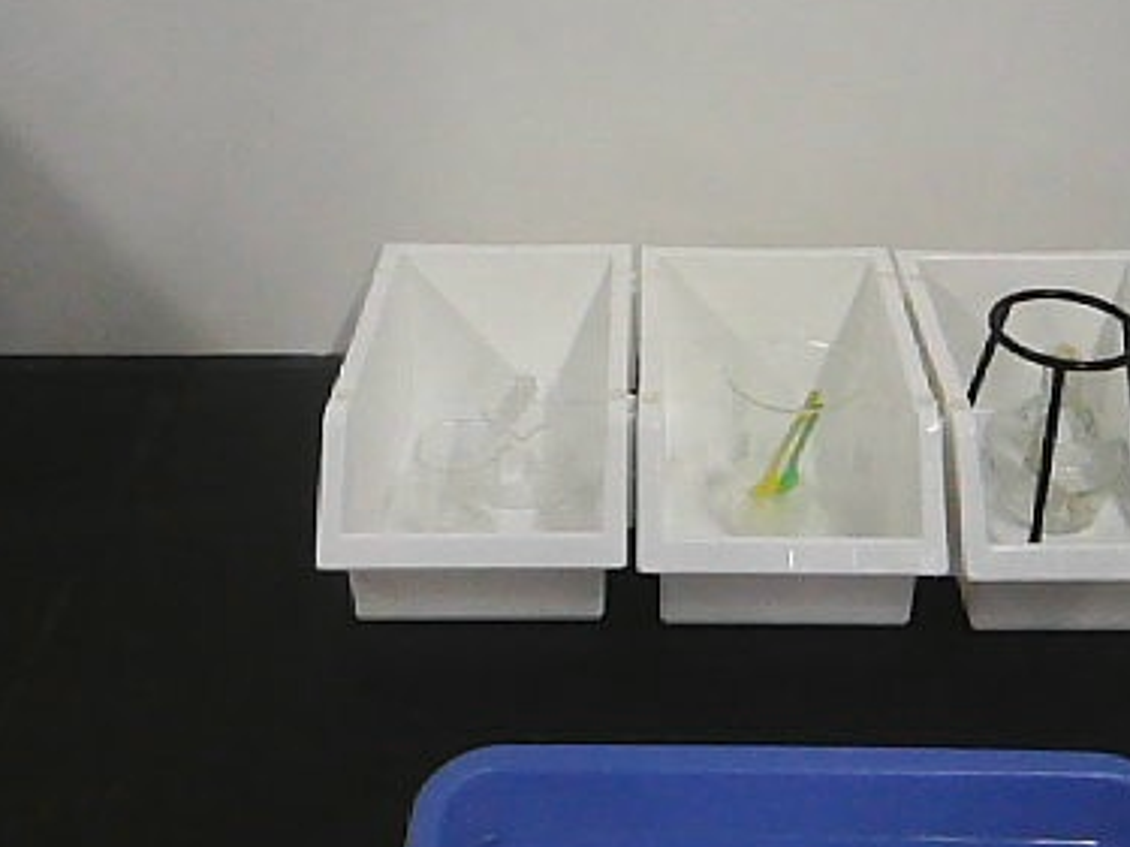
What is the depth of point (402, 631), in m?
0.774
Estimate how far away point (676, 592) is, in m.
0.760
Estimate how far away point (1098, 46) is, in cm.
92.5
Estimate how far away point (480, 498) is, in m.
0.847
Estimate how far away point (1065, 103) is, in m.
0.939
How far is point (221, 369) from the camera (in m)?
1.011
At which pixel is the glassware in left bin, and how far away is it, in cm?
(474, 471), 86.3 cm
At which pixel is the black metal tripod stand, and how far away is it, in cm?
(998, 318), 90.6 cm
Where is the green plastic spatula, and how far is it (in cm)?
(787, 471), 83.7 cm
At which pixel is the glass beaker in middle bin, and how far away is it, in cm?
(781, 399), 92.7 cm
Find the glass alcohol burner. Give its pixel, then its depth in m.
(1083, 489), 0.857 m
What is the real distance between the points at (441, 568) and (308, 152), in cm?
32.6
